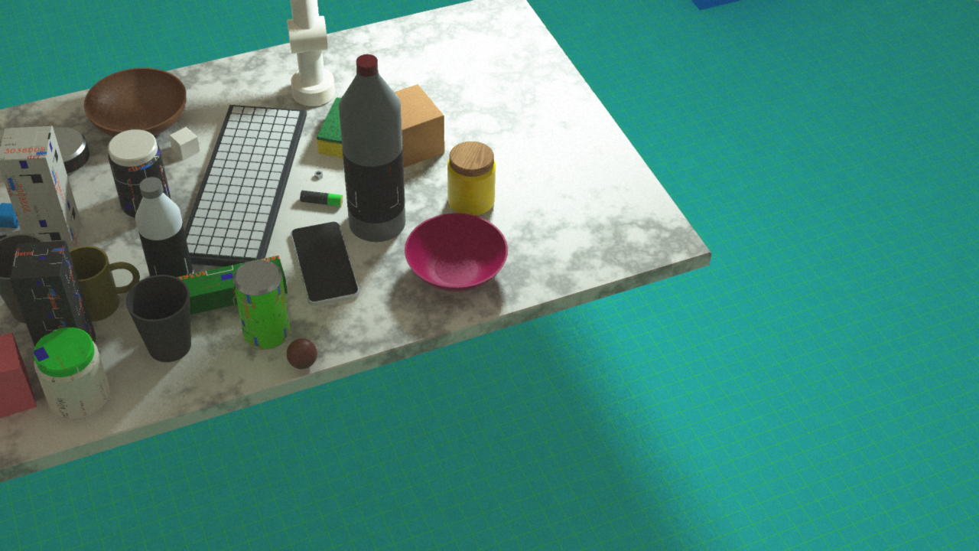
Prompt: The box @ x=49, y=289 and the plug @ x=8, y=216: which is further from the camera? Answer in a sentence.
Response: The more distant is the plug.

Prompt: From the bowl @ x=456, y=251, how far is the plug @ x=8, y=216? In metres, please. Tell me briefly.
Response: Close to 0.68 meters.

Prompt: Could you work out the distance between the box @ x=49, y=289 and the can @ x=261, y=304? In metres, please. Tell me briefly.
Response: approx 0.27 meters

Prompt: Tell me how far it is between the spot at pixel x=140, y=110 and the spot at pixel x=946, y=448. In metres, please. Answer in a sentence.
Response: I'd say 1.80 meters.

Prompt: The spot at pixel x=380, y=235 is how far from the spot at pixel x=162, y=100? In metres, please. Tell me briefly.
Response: About 0.50 meters.

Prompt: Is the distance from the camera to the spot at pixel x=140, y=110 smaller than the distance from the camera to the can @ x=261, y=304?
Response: no

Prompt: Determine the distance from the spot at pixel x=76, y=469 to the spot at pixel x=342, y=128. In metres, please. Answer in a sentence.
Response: My estimate is 1.25 meters.

